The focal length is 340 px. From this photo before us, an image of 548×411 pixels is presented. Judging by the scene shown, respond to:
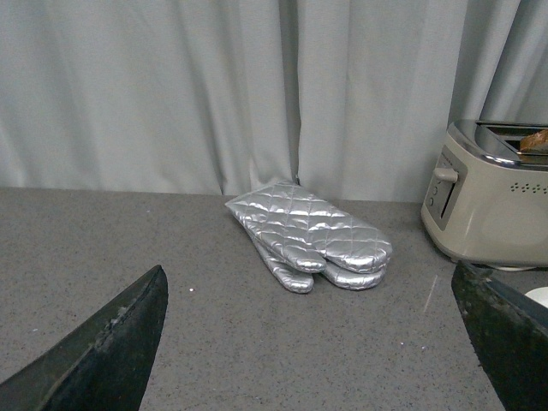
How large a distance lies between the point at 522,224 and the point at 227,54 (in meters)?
0.507

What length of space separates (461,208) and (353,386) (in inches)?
11.44

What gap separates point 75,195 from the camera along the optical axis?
0.678 m

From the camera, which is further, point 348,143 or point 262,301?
point 348,143

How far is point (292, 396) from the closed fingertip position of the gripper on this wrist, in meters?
0.299

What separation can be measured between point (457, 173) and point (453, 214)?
60mm

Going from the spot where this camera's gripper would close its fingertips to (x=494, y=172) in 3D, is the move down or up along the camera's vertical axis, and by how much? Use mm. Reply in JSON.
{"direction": "up", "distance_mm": 67}

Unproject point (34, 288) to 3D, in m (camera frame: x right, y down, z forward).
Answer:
(-0.326, 0.107, 0.462)

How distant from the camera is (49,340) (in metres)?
0.395

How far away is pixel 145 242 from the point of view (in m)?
0.555

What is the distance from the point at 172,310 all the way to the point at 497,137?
0.503m

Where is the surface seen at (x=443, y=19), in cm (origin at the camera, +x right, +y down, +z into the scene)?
(24.7, -27.8, 49.2)

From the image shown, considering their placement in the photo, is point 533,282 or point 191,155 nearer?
point 533,282

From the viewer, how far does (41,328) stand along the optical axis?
408 millimetres

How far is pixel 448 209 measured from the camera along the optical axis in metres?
0.507

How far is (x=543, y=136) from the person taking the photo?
0.461 metres

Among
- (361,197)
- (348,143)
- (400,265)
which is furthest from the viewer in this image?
(361,197)

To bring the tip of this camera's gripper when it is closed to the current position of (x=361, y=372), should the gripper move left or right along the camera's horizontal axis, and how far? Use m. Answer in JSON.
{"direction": "right", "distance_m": 0.086}

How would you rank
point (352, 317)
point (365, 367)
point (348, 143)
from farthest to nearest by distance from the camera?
1. point (348, 143)
2. point (352, 317)
3. point (365, 367)

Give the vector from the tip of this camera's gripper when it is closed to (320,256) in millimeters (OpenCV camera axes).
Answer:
(56, 46, 377)

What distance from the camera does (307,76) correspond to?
539mm

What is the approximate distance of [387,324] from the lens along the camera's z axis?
42.7 cm

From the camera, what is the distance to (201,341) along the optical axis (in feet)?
1.313

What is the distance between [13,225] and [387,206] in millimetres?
679

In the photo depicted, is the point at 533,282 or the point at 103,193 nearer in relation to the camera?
the point at 533,282

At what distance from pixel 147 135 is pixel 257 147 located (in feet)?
0.669

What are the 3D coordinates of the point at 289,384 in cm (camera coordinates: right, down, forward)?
(1.7, 18.3, 35.7)
